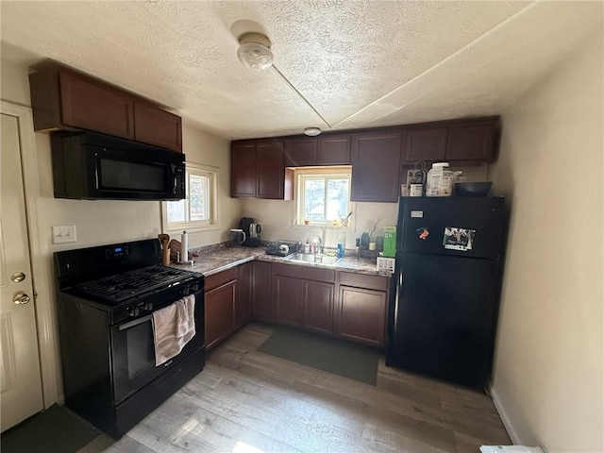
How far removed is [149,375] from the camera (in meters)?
1.77

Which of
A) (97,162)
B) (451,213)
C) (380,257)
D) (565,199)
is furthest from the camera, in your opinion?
(380,257)

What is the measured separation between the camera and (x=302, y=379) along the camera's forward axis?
7.15 feet

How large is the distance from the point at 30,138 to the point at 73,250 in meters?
0.77

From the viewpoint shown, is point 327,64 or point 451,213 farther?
point 451,213

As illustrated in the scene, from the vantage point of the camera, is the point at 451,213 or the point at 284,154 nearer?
the point at 451,213

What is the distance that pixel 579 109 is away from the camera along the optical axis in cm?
126

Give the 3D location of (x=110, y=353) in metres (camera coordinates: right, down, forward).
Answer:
(-1.17, 0.78, 1.54)

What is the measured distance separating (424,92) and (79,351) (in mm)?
2973

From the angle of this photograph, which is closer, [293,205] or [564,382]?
[564,382]

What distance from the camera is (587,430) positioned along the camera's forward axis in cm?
107

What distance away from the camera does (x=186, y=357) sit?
2.06 meters

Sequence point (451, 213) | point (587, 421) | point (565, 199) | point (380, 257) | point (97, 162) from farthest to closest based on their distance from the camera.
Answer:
point (380, 257) → point (451, 213) → point (97, 162) → point (565, 199) → point (587, 421)

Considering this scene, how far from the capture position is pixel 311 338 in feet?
9.24

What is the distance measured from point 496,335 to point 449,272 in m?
0.63

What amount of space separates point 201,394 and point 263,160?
98.6 inches

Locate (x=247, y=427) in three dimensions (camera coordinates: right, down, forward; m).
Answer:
(-0.37, 1.37, 1.71)

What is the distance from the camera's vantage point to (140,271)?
2.14m

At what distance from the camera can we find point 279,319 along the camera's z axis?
2.94 meters

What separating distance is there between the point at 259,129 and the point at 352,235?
1.67m

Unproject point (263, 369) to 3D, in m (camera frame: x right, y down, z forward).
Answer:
(-0.35, 1.31, 2.29)

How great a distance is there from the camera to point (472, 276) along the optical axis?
200 cm

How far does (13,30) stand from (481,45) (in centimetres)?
230
